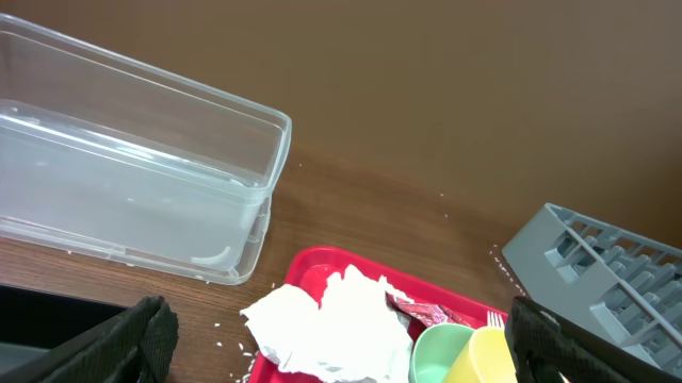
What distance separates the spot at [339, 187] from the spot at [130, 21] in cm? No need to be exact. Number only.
40

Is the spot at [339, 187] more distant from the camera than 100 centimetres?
no

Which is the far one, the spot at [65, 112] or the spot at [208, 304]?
spot at [65, 112]

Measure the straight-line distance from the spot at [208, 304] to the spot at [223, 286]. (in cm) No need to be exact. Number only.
2

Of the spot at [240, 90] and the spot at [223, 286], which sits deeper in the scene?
spot at [240, 90]

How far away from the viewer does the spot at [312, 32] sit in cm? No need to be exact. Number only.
52

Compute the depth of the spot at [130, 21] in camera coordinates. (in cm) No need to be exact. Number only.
51

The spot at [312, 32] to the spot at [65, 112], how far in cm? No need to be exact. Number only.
34

